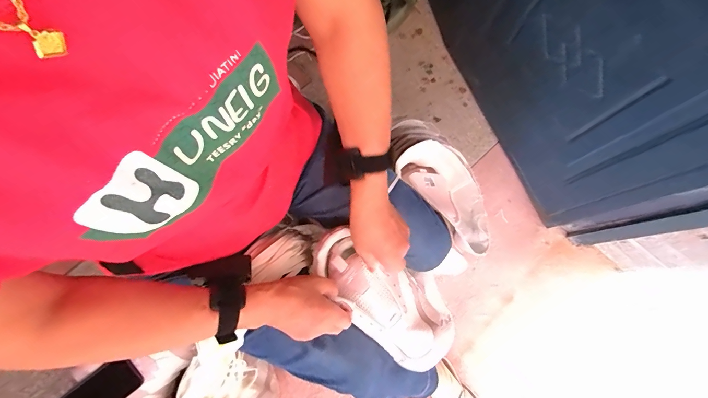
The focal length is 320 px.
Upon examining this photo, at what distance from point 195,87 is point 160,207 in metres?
0.085

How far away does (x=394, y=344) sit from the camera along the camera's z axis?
0.459 meters

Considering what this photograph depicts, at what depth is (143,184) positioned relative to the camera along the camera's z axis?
19.7 centimetres

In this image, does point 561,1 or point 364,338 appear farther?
point 561,1

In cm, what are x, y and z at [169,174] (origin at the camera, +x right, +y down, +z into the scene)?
(-12.4, -1.7, 21.2)

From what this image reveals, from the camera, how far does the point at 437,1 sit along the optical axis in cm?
100.2

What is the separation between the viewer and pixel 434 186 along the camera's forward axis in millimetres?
611

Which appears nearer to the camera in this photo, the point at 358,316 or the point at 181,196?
the point at 181,196

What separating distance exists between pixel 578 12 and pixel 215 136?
0.741 metres

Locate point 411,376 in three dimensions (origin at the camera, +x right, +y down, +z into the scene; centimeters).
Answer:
(10.0, 31.1, 55.3)

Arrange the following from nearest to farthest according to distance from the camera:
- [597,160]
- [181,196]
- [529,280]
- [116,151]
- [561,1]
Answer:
[116,151], [181,196], [561,1], [597,160], [529,280]

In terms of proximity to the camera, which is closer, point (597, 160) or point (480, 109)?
point (597, 160)

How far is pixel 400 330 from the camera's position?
17.41 inches

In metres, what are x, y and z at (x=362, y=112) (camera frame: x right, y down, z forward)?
(0.009, -0.088, 0.321)

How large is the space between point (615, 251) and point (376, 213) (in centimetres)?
85.0

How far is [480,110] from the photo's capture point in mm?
974

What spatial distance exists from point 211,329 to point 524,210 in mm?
869

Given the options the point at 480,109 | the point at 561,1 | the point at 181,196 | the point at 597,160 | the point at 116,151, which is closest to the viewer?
the point at 116,151

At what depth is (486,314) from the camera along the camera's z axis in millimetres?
839

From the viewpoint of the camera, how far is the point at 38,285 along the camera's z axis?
0.807 feet

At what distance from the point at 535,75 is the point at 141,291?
880 millimetres

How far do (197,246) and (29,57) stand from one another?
23.3 cm

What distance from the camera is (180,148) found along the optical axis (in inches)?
8.36
